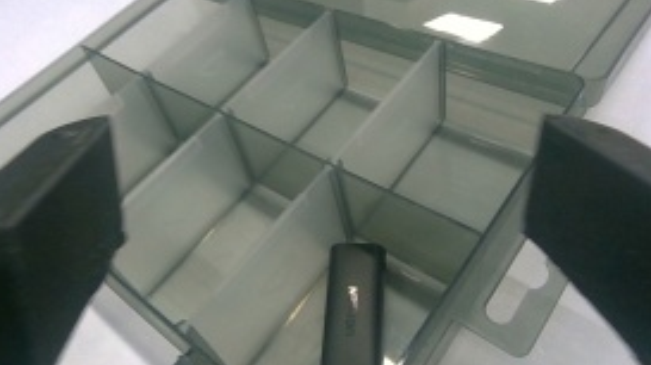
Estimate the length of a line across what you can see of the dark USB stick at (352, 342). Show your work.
Real size ≈ 1.6 cm
Edge pixels: (322, 340), (379, 345)
Size in the image = √((379 − 322)² + (345 − 340)²) = 57 px
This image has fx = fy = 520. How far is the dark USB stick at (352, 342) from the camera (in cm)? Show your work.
Distance from the camera = focal length × real size ÷ size in the image = 520 × 1.6 ÷ 57 = 14.6 cm
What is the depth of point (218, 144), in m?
0.184
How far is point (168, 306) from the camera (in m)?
0.183
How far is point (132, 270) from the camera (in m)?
0.175
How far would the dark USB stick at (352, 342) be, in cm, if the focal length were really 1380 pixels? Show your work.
Distance from the camera = focal length × real size ÷ size in the image = 1380 × 1.6 ÷ 57 = 38.7 cm
